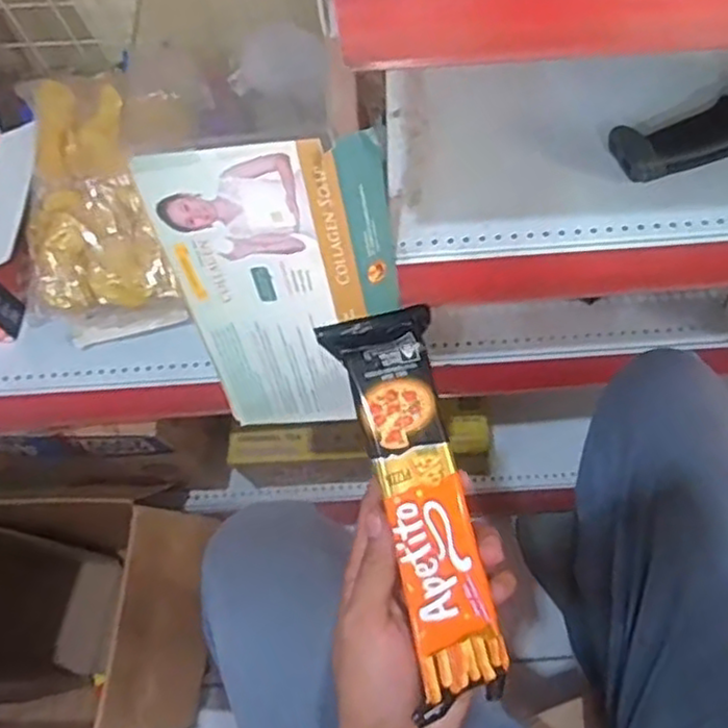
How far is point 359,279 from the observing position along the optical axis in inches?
21.21

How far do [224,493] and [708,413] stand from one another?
0.704m

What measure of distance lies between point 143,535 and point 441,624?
1.966ft

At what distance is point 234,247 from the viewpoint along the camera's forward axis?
53.1cm

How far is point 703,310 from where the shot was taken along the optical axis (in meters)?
0.715

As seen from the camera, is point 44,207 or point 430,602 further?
point 44,207

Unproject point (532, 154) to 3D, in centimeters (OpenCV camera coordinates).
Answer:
(14.2, -17.4, 57.2)

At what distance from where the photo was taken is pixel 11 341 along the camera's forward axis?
83.4 cm

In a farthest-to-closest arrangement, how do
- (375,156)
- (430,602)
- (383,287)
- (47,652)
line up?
(47,652), (383,287), (375,156), (430,602)

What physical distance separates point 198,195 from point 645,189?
1.106 feet

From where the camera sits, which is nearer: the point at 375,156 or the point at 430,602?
the point at 430,602

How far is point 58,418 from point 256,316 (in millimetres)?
368

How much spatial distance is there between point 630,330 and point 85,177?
1.856 feet

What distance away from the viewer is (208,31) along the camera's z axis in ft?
2.906

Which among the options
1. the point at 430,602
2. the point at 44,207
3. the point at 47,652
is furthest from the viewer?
the point at 47,652

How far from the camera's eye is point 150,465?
0.943 m

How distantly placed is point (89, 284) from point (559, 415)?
58.1 cm

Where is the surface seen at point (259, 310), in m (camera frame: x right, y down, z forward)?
(-0.076, -0.042, 0.570)

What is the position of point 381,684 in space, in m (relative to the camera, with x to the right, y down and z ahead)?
(0.011, 0.151, 0.342)

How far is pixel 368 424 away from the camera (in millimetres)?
354

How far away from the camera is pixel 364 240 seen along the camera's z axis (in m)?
0.522

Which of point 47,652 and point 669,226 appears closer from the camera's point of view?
point 669,226

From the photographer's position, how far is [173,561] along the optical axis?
88.3cm
